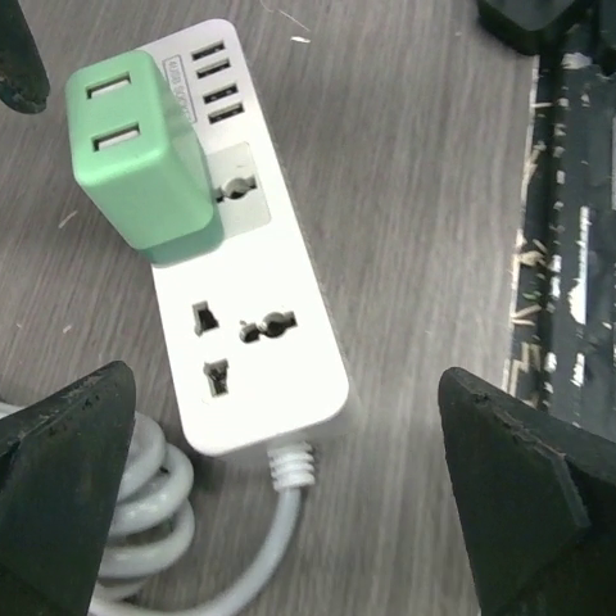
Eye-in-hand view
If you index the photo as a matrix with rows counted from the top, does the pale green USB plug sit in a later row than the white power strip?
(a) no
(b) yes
(a) no

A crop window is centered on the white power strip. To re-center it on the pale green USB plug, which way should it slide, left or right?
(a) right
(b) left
(b) left

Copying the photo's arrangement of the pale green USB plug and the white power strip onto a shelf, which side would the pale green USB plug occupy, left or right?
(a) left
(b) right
(a) left

